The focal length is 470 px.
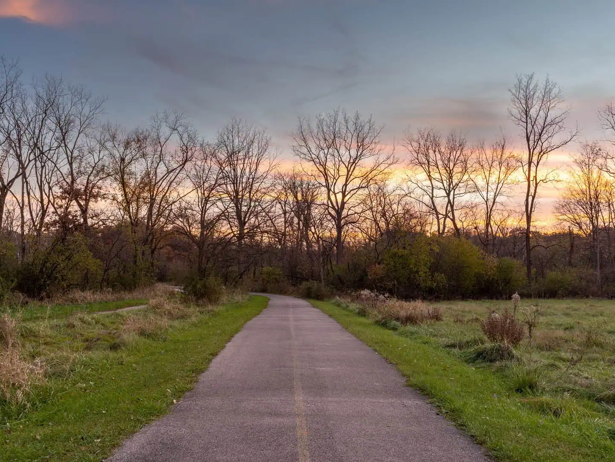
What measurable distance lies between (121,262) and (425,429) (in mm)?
35899

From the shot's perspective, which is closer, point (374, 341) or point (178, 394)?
point (178, 394)

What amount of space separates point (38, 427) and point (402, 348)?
8981mm

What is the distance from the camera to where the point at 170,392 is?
7526 millimetres

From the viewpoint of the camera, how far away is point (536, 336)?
1434 cm

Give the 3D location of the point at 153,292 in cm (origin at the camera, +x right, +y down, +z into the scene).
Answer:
(-1120, 446, 3392)

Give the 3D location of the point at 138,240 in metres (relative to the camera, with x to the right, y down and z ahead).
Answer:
(-14.07, 0.81, 38.84)

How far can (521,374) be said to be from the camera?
8.55 m

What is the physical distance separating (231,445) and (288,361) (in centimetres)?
541

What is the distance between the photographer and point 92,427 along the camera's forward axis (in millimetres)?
5826

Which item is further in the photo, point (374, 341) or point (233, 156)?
point (233, 156)

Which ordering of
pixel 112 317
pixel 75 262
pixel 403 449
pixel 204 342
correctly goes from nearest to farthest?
pixel 403 449
pixel 204 342
pixel 112 317
pixel 75 262

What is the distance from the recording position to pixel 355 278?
1829 inches

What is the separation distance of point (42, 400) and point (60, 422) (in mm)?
1236

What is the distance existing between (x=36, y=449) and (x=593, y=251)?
207ft

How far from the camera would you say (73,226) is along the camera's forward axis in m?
32.5

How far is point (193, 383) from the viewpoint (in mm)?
8271

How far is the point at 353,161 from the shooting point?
169 feet

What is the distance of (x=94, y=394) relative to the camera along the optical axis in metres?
7.47

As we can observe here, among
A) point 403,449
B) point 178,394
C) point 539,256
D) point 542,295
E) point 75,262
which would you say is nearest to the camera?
point 403,449

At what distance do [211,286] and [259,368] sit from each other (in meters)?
17.3

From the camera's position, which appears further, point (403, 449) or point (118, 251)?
point (118, 251)

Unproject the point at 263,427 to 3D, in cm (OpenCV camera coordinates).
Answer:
(-54, 244, 579)
